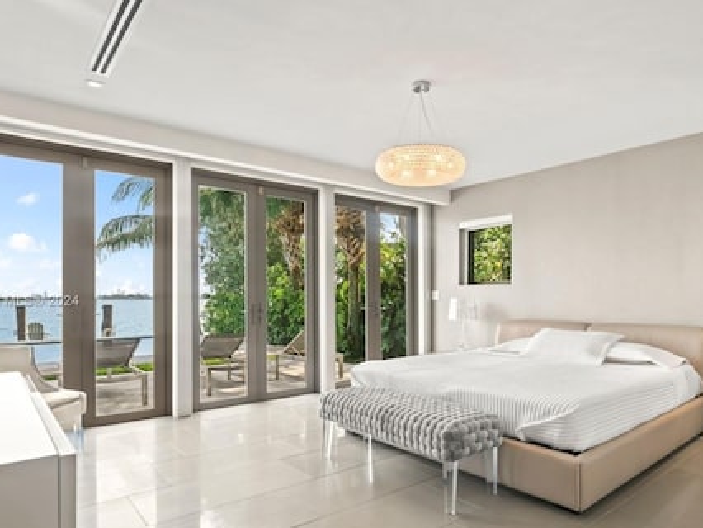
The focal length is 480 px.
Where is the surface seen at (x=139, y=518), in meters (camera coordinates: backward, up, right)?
(-2.61, -1.39, -1.13)

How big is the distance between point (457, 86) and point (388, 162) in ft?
2.43

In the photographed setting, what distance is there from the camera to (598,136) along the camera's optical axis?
449 cm

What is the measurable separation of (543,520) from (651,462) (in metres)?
1.09

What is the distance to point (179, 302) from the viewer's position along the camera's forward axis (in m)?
4.87

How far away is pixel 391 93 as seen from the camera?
3690mm

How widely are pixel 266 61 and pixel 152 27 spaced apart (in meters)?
0.67

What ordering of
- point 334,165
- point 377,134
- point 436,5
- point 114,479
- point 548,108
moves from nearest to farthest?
1. point 436,5
2. point 114,479
3. point 548,108
4. point 377,134
5. point 334,165

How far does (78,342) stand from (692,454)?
5184 mm

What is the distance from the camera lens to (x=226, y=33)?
2969 millimetres

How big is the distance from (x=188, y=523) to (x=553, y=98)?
3.77 meters

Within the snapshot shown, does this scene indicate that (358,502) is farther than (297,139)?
No

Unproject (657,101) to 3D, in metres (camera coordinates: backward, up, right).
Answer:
(-3.67, 1.27, 2.42)

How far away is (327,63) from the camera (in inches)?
129

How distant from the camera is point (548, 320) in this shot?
17.5 ft

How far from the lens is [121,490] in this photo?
3000mm

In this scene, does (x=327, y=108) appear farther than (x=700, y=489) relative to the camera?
Yes

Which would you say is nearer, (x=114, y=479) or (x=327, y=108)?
(x=114, y=479)

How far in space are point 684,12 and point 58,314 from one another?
5070 millimetres

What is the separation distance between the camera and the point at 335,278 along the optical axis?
19.8 ft

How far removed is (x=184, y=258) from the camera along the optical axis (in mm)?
4934

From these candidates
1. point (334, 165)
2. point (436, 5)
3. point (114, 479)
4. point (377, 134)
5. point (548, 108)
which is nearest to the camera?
point (436, 5)

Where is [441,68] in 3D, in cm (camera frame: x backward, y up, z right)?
(-327, 129, 62)
